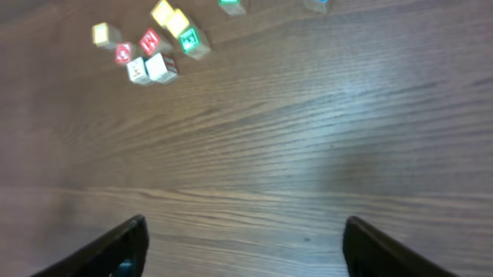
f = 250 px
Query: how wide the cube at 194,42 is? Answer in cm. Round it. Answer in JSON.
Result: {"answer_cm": 4}
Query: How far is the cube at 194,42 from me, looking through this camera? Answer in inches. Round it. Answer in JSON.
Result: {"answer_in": 13}
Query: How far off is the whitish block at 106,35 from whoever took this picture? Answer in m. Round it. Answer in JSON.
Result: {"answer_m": 0.40}
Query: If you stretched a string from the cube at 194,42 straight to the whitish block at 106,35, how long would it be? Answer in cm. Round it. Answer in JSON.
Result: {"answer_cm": 17}
